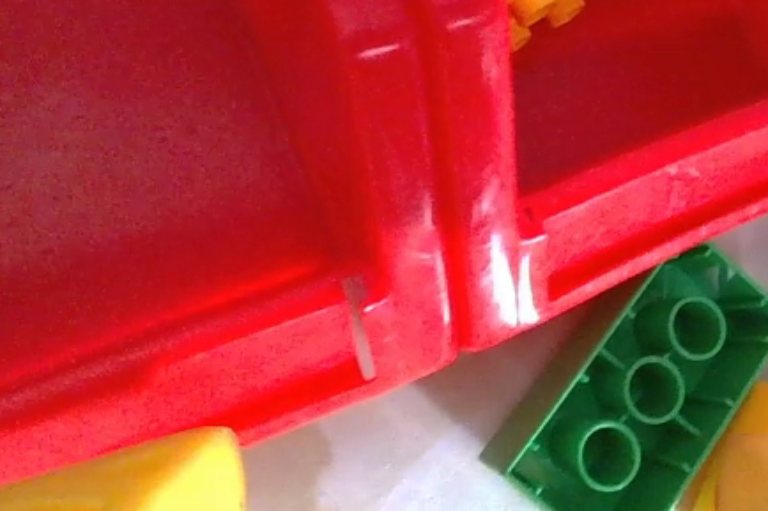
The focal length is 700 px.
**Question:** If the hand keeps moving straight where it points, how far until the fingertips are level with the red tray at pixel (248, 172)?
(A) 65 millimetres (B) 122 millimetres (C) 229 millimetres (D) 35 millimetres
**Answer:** (A) 65 millimetres

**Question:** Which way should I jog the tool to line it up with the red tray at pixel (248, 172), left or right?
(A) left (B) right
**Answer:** (A) left

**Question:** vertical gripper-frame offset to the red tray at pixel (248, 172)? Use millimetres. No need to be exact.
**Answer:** 15 millimetres up.

